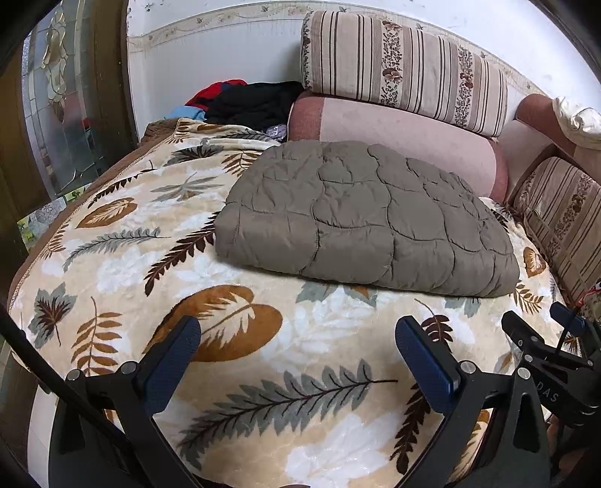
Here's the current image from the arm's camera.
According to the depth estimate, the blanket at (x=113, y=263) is 11.7in from the camera.
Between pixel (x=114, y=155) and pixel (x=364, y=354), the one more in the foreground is pixel (x=364, y=354).
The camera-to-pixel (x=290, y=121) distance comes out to 25.7in.
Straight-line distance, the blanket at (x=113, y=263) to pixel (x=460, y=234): 22.0in.
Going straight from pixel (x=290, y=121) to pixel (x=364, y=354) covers 26.7in.
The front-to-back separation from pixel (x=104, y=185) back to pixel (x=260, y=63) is 8.5in.
